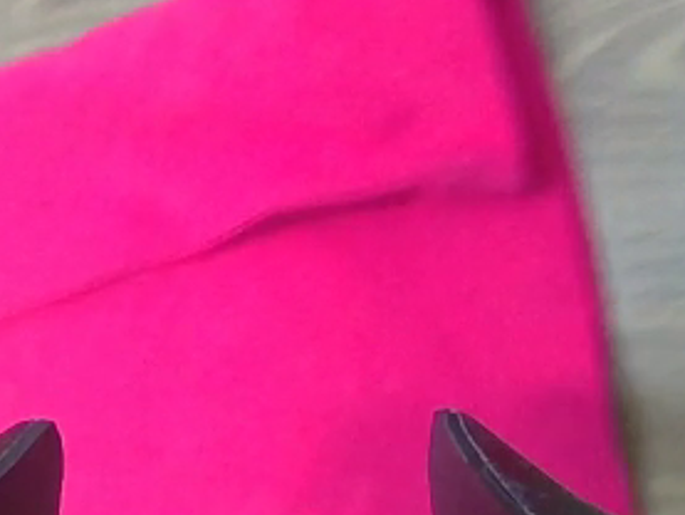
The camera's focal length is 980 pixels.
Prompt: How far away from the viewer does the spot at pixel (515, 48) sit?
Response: approximately 21.9 cm

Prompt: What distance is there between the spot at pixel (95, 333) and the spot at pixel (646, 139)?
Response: approximately 16.1 cm

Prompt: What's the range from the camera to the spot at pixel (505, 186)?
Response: approximately 22.1 cm

